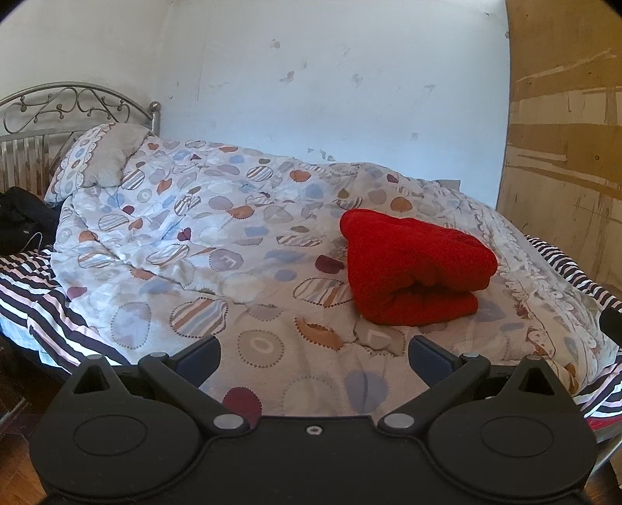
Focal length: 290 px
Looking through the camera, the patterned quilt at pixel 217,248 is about 50.2 centimetres away.
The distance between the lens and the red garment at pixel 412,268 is 31.9 centimetres.
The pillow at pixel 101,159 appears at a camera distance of 68.8 centimetres.
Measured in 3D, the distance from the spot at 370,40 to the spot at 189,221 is 157.5 centimetres.
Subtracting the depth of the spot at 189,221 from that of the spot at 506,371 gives -49.3 centimetres.
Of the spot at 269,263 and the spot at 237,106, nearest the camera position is the spot at 269,263.
